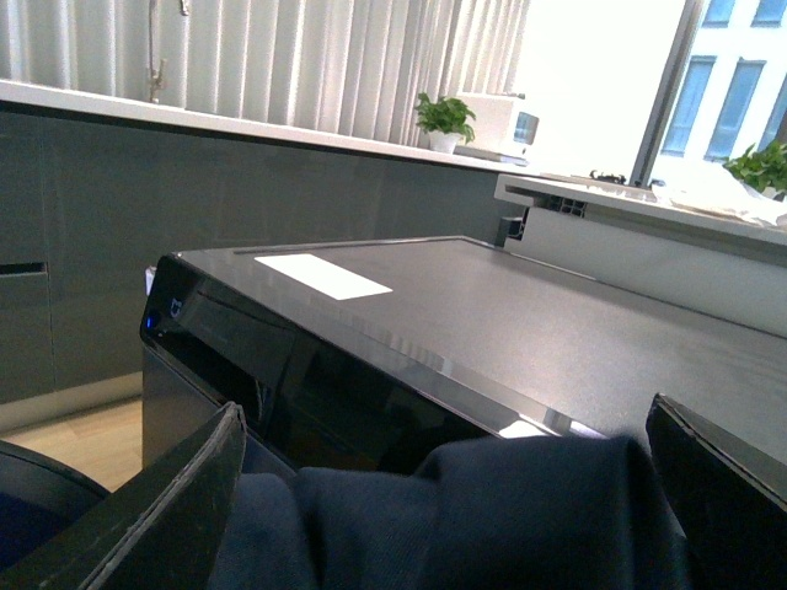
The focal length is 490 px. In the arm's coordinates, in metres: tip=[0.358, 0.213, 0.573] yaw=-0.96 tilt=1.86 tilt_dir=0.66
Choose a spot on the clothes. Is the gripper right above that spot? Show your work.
Clothes: pixel (492, 515)
Where the gripper would land: (398, 562)
Gap right in the picture ≈ 0.017 m
Gap up in the picture ≈ -0.001 m
Picture right, in the arm's axes = (cos(yaw), sin(yaw)) = (cos(-0.96), sin(-0.96)) = (0.574, -0.819)
Picture up, in the arm's axes = (-sin(yaw), cos(yaw)) = (0.819, 0.574)
Move = gap right × picture right + gap up × picture up = 0.017 × (0.574, -0.819) + (-0.001) × (0.819, 0.574) = (0.009, -0.014) m
Goal = tip + move = (0.358, 0.213) + (0.009, -0.014) = (0.367, 0.199) m
Distance to move = √(0.009² + (-0.014)²) = 0.017 m
Lined up (within 0.02 m)? 0.017 < 0.02, so yes
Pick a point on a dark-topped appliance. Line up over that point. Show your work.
Dark-topped appliance: pixel (517, 307)
Where the gripper would land: (398, 562)
Gap right in the picture ≈ 0.136 m
Gap up in the picture ≈ 0.409 m
Picture right, in the arm's axes = (cos(yaw), sin(yaw)) = (cos(-0.96), sin(-0.96)) = (0.574, -0.819)
Picture up, in the arm's axes = (-sin(yaw), cos(yaw)) = (0.819, 0.574)
Move = gap right × picture right + gap up × picture up = 0.136 × (0.574, -0.819) + 0.409 × (0.819, 0.574) = (0.413, 0.123) m
Goal = tip + move = (0.358, 0.213) + (0.413, 0.123) = (0.771, 0.336) m
Distance to move = √(0.413² + 0.123²) = 0.431 m
Lined up already (within 0.02 m)? 0.431 ≥ 0.02, so no
